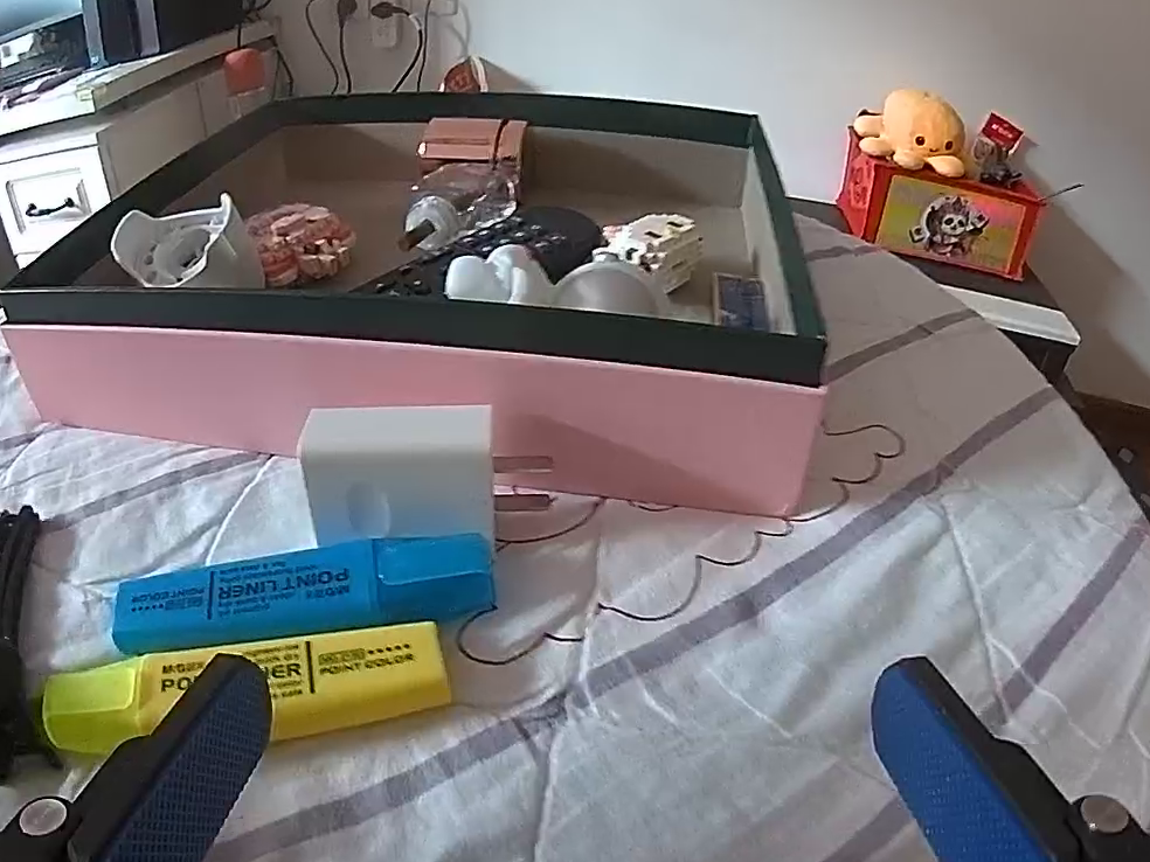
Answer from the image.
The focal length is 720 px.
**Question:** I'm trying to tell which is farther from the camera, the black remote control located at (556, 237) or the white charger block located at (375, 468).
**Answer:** The black remote control

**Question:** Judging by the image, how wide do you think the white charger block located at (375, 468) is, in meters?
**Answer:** About 0.032 m

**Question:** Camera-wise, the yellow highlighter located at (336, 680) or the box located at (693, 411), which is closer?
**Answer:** The yellow highlighter

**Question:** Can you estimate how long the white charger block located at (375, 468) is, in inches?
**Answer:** About 1.9 in

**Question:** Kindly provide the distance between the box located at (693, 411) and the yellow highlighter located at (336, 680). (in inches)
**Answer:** About 4.3 in

